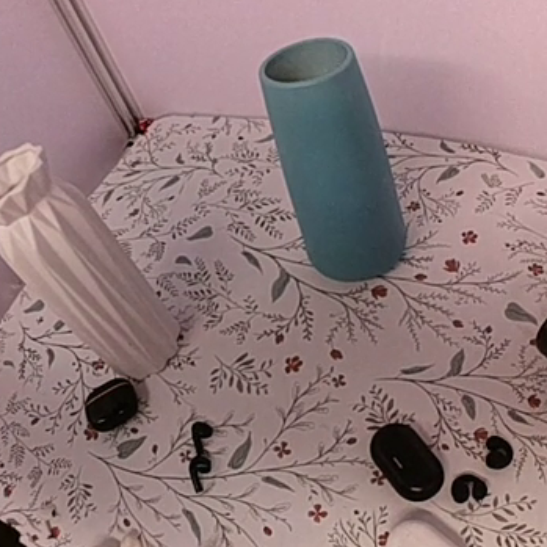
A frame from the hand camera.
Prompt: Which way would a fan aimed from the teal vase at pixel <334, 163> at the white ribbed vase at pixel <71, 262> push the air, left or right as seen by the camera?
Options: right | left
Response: left

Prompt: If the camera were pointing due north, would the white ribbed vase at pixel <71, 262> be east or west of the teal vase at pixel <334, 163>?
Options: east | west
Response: west

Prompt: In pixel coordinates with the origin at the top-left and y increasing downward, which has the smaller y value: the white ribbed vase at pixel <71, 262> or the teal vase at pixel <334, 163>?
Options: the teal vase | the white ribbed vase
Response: the teal vase

